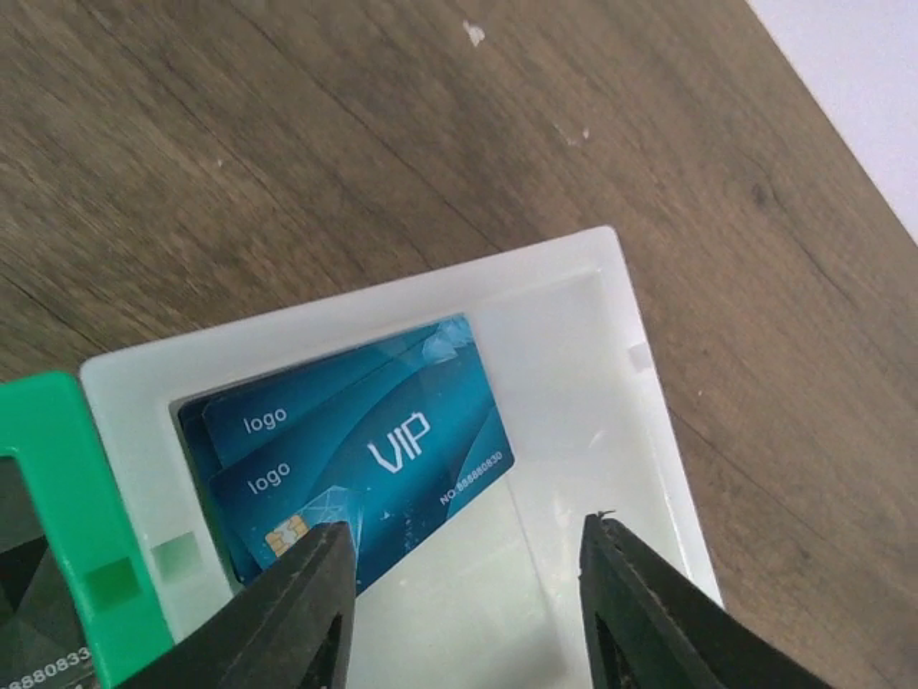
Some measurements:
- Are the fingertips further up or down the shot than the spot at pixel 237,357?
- The fingertips are further down in the shot.
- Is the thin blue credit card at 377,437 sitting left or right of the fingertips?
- Left, that's it.
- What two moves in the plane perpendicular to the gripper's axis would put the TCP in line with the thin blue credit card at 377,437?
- It's 2.8 cm left and 2.7 cm down.
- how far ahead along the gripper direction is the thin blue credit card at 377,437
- About 7.6 cm.
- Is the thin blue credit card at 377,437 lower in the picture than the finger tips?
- No.
